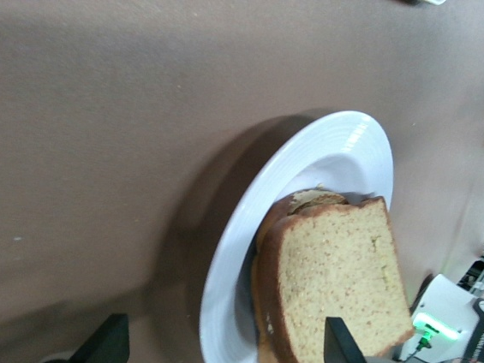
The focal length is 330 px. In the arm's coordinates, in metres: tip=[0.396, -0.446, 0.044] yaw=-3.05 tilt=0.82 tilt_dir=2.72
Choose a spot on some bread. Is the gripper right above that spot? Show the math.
Bread: pixel (327, 258)
Going straight down, the gripper lands at: (202, 313)
Offset right in the picture ≈ 0.088 m
Offset up in the picture ≈ 0.003 m
Picture right, in the arm's axes = (cos(yaw), sin(yaw)) = (cos(-3.05), sin(-3.05)) = (-0.996, -0.091)
Picture up, in the arm's axes = (-sin(yaw), cos(yaw)) = (0.091, -0.996)
Move = offset right · picture right + offset up · picture up = 0.088 · (-0.996, -0.091) + 0.003 · (0.091, -0.996) = (-0.087, -0.011) m
Goal = tip + move = (0.396, -0.446) + (-0.087, -0.011) = (0.309, -0.457) m
Distance to move = √((-0.087)² + (-0.011)²) = 0.088 m
Lined up (within 0.02 m)? 0.088 ≥ 0.02, so no
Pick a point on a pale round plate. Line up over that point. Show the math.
Pale round plate: pixel (341, 153)
Going straight down, the gripper lands at: (202, 313)
Offset right in the picture ≈ 0.126 m
Offset up in the picture ≈ 0.061 m
Picture right, in the arm's axes = (cos(yaw), sin(yaw)) = (cos(-3.05), sin(-3.05)) = (-0.996, -0.091)
Picture up, in the arm's axes = (-sin(yaw), cos(yaw)) = (0.091, -0.996)
Move = offset right · picture right + offset up · picture up = 0.126 · (-0.996, -0.091) + 0.061 · (0.091, -0.996) = (-0.120, -0.072) m
Goal = tip + move = (0.396, -0.446) + (-0.120, -0.072) = (0.276, -0.518) m
Distance to move = √((-0.120)² + (-0.072)²) = 0.140 m
Lined up before moving (within 0.02 m)? 0.140 ≥ 0.02, so no
